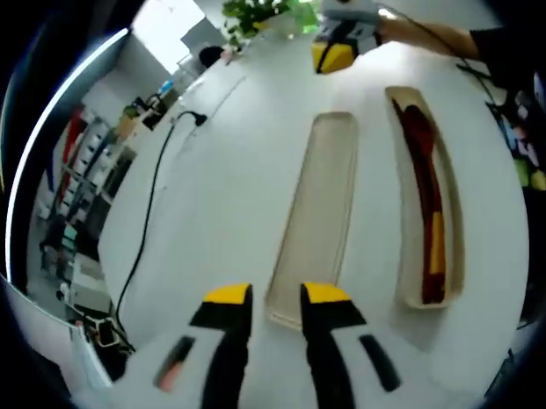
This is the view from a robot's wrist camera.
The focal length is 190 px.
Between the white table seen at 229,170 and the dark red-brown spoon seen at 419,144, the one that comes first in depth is the dark red-brown spoon.
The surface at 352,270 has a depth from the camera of 129mm.
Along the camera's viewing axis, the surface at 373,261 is 124mm out.
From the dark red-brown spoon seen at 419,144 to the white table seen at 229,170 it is 239mm.
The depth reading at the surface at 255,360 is 124mm.
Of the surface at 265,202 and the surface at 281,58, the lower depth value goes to the surface at 265,202.
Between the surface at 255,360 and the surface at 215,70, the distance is 1112mm.
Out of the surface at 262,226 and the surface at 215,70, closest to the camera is the surface at 262,226.
